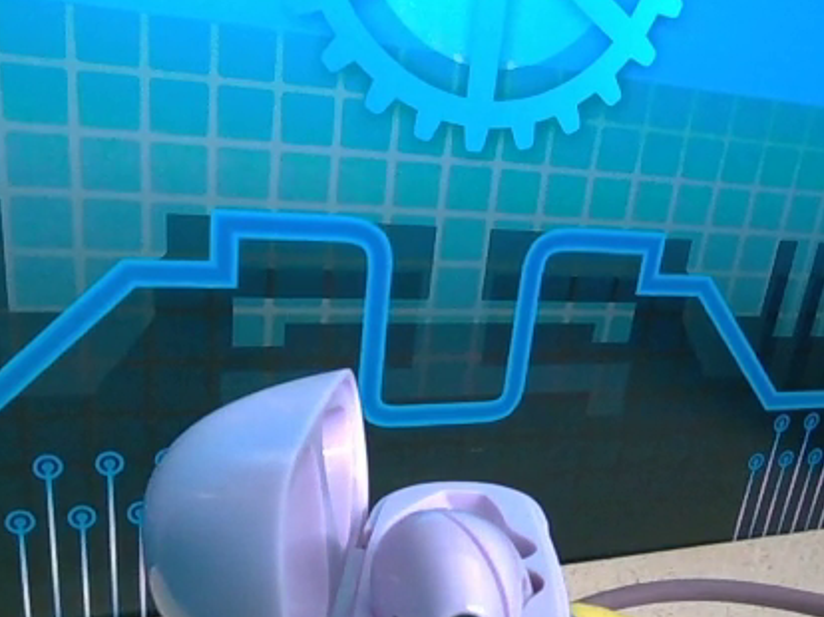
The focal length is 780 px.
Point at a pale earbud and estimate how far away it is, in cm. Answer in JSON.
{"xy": [452, 592], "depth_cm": 6.3}
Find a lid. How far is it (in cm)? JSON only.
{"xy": [257, 498], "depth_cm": 6.3}
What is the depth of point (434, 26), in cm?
48.3
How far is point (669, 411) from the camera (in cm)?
66.6
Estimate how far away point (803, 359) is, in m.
0.700
